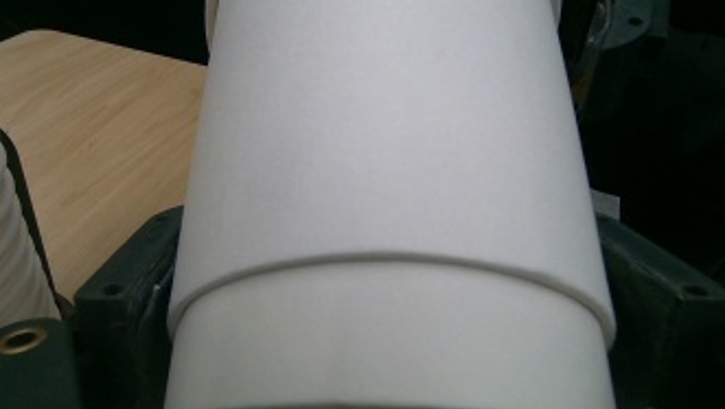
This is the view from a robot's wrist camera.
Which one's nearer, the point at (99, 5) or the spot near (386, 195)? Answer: The spot near (386, 195)
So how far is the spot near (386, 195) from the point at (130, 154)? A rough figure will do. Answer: 40 cm
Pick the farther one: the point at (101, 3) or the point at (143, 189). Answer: The point at (101, 3)
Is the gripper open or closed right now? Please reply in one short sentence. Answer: I can't tell for sure, because its gripping tips aren't clearly visible.
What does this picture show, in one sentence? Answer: A large white rounded object with a curved ridge across it fills the middle of the view, with dark green parts on either side and a pale wood-grain surface behind on the left.
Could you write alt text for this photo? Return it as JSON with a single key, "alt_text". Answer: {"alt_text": "Close-up of a smooth white cylindrical object with a curved ridge, with dark green parts on both sides and a light wood surface at the left."}
